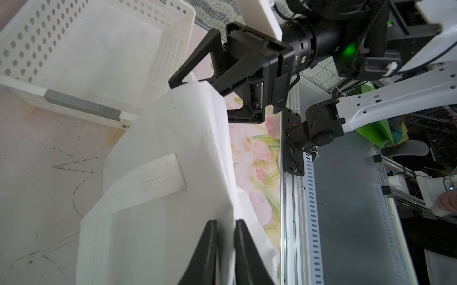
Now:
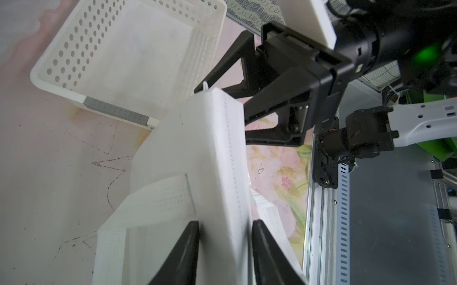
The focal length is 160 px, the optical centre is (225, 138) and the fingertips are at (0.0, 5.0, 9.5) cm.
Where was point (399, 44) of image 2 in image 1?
[330, 41]
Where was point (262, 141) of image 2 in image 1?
[230, 118]
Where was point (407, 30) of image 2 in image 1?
[334, 30]
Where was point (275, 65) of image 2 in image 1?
[236, 54]
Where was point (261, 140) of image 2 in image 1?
[230, 118]
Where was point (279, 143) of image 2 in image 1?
[244, 119]
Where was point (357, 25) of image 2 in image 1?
[298, 25]
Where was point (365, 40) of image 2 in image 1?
[305, 38]
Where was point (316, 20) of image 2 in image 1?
[265, 17]
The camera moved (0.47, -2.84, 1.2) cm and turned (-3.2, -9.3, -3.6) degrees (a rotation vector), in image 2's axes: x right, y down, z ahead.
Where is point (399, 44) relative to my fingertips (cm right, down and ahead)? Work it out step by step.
In image 1: (330, 41)
Lens distortion: small
Without the rotation = (330, 41) rotated by (3.2, 9.3, 3.6) degrees = (385, 22)
Disparity in y = 22 − 44 = -22 px
Pixels from centre = 22 − 138 = -116 px
Depth = (focal length × move down − pixels from centre × move ahead) / disparity = (160 × (-2.84) − (-116) × 1.2) / (-22) = (-454.4 − (-139.2)) / (-22) = -315.2 / (-22) = 14.3 cm
Right of the camera ≈ 15.6 cm
Down from the camera ≈ -7.9 cm
Offset = (right, down, depth) − fingertips = (15.6, -7.9, 14.3) − (0.0, 5.0, 9.5) = (15.6, -12.9, 4.8) cm
If I closed now, would that point be between the fingertips? no
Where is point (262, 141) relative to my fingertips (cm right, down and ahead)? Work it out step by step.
In image 1: (230, 118)
Lens distortion: small
Without the rotation = (230, 118) rotated by (3.2, 9.3, 3.6) degrees = (258, 110)
Disparity in y = 110 − 141 = -31 px
Pixels from centre = 110 − 138 = -28 px
Depth = (focal length × move down − pixels from centre × move ahead) / disparity = (160 × (-2.84) − (-28) × 1.2) / (-31) = (-454.4 − (-33.6)) / (-31) = -420.8 / (-31) = 13.6 cm
Right of the camera = (x − centre x) × depth / focal length = (262 − 225) × 13.6 / 160 = 3.1 cm
Down from the camera = (y − centre y) × depth / focal length = (141 − 138) × 13.6 / 160 = 0.3 cm
Offset = (right, down, depth) − fingertips = (3.1, 0.3, 13.6) − (0.0, 5.0, 9.5) = (3.1, -4.7, 4.1) cm
If I closed now, would that point be between the fingertips? no
